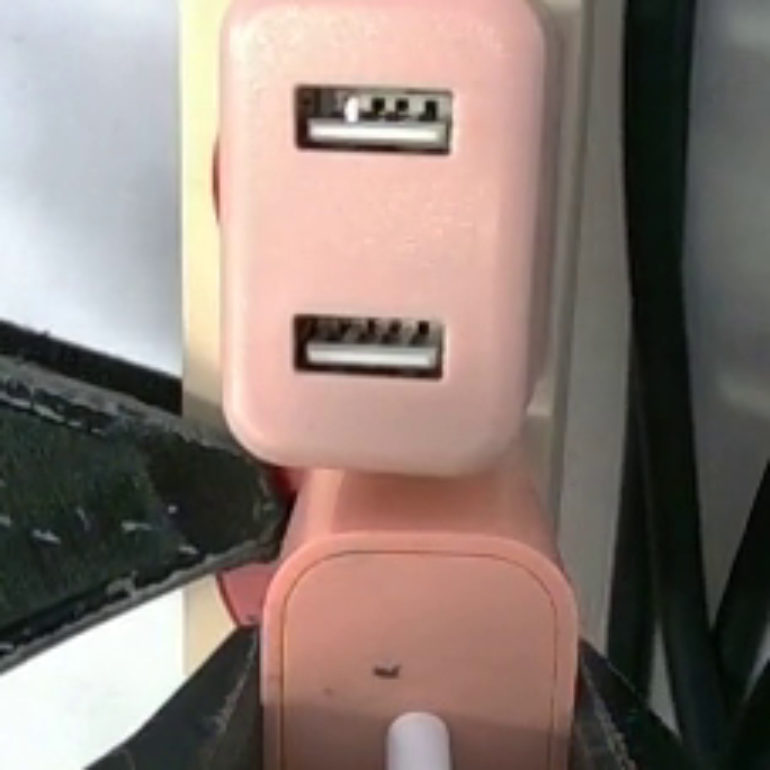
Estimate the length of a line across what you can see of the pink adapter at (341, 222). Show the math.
Physical size ≈ 2.7 cm
Edge pixels: (224, 222), (548, 222)
Size in pixels = 548 − 224 = 324 px
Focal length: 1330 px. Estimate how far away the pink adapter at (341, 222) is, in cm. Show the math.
Distance from the camera = focal length × physical size ÷ size in pixels = 1330 × 2.7 ÷ 324 = 11.1 cm
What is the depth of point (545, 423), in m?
0.139
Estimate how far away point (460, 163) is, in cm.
10.7
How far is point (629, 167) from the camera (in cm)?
16.9
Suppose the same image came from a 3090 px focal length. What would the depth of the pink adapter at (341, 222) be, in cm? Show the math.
Distance from the camera = focal length × physical size ÷ size in pixels = 3090 × 2.7 ÷ 324 = 25.8 cm
